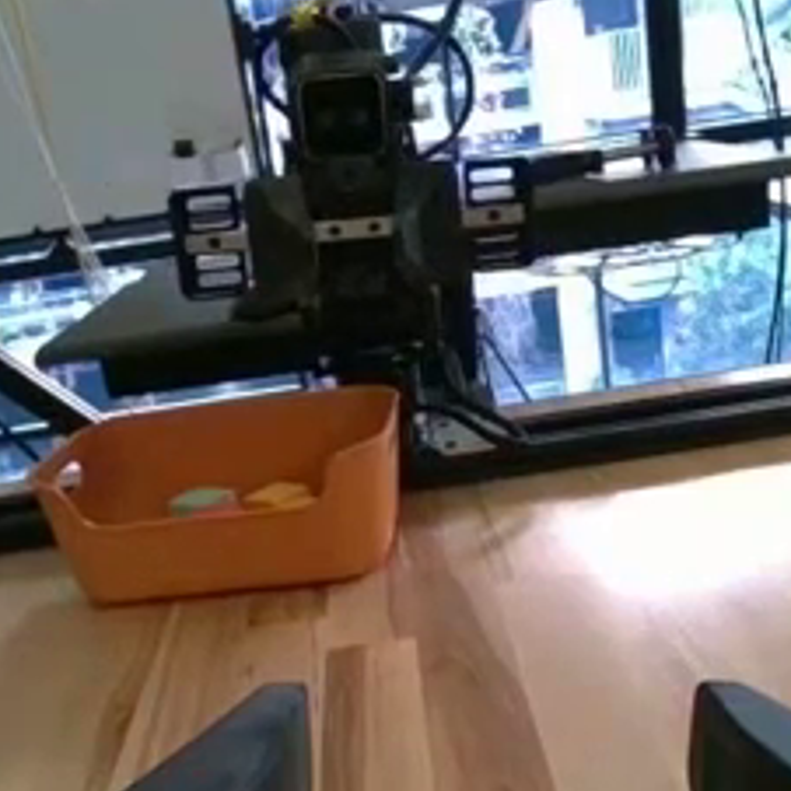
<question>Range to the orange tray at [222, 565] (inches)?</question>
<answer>24.6 inches.</answer>
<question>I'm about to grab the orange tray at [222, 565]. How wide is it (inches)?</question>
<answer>7.6 inches.</answer>
